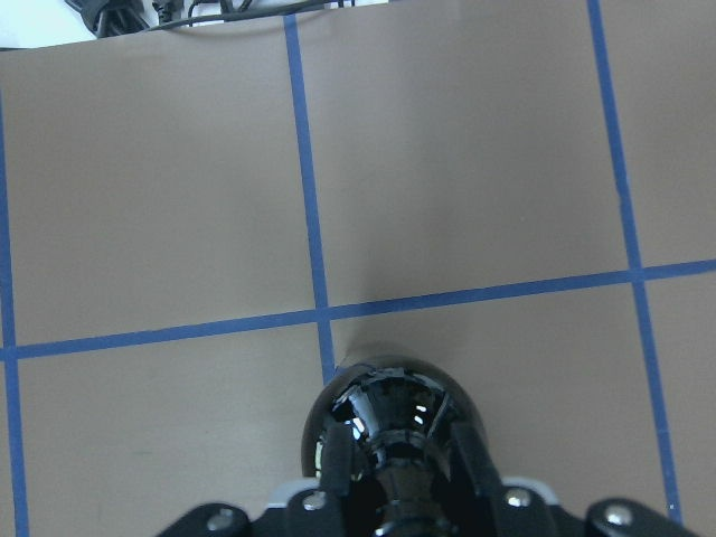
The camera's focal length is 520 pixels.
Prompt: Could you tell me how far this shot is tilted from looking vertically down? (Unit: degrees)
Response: ~4 deg

